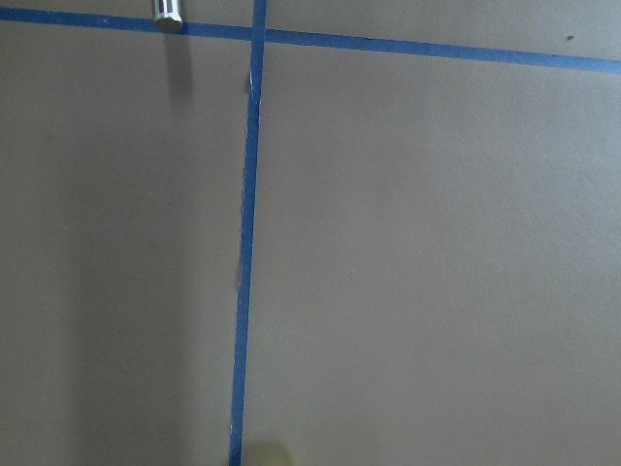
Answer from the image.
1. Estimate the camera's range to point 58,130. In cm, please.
34.8
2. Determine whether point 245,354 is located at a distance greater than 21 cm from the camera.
yes
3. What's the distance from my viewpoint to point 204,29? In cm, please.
35.2
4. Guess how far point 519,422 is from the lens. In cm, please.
39.3
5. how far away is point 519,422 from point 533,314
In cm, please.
9.7
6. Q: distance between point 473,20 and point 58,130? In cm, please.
34.4
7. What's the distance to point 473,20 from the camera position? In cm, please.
36.9
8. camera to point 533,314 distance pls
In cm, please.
38.8
